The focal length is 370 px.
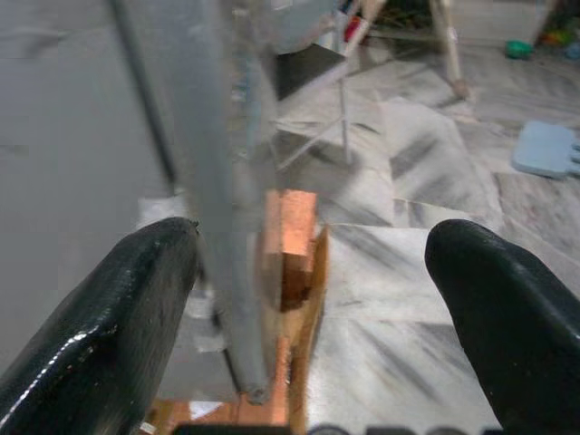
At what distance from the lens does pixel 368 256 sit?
1.042 metres

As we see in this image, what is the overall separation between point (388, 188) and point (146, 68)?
112.5cm

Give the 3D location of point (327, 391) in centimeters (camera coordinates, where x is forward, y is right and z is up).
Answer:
(80.0, 7.4, -37.6)

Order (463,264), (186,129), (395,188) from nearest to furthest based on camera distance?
(463,264) < (186,129) < (395,188)

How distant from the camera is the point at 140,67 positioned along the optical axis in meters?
0.186

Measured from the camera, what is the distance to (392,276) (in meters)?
0.998

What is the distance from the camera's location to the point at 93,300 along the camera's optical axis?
62mm

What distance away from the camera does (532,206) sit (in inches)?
47.49

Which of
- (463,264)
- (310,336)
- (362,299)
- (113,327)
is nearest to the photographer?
(113,327)

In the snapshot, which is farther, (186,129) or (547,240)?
(547,240)

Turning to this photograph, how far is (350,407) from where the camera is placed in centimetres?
78.1

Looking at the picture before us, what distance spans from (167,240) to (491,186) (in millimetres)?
1385

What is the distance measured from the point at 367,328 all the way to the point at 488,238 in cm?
86.5

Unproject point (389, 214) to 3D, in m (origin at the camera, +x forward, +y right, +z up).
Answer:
(1.158, 0.299, 0.012)

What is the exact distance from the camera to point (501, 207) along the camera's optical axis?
1194 mm

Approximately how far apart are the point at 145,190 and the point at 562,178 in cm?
149.6

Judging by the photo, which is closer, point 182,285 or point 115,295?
point 115,295

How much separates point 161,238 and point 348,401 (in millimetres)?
818

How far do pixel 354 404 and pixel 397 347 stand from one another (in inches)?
6.65

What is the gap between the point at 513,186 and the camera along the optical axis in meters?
1.272

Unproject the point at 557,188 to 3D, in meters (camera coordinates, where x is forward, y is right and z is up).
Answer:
(1.273, 0.913, 0.104)

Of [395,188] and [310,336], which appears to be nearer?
[310,336]

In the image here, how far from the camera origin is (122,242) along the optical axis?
0.256ft
